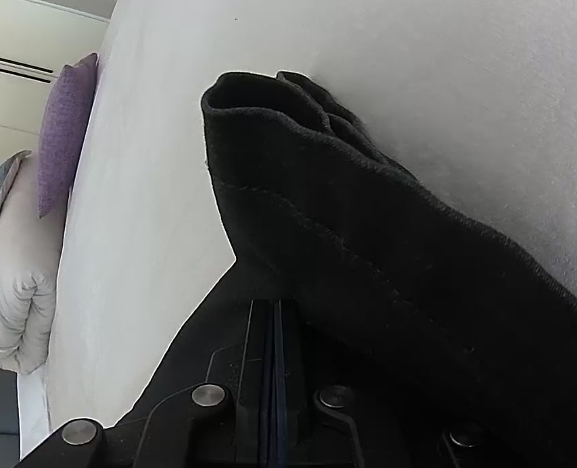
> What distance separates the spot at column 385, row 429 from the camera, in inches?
3.0 in
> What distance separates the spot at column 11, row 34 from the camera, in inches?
71.2 in
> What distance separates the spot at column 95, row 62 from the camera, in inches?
39.8 in
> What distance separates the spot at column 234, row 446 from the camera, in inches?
3.1 in
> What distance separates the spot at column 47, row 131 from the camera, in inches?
38.6 in
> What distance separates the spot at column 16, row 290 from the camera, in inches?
39.7 in
